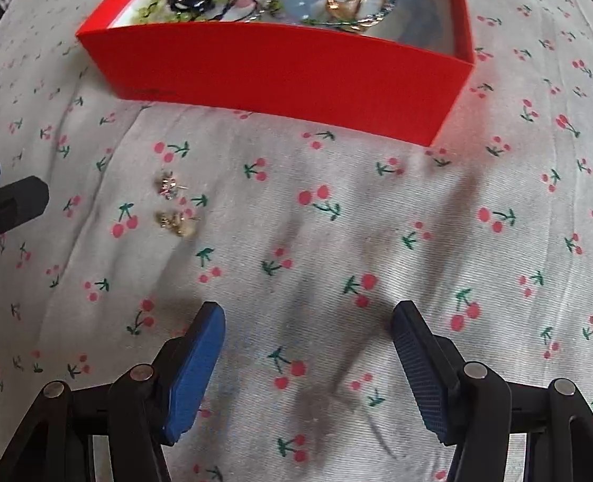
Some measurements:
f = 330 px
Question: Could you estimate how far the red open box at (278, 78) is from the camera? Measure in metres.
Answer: 0.124 meters

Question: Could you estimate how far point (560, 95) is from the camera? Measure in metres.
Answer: 0.136 meters

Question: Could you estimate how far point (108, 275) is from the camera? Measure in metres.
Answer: 0.135 meters

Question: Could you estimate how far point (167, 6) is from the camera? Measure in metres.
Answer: 0.134 meters

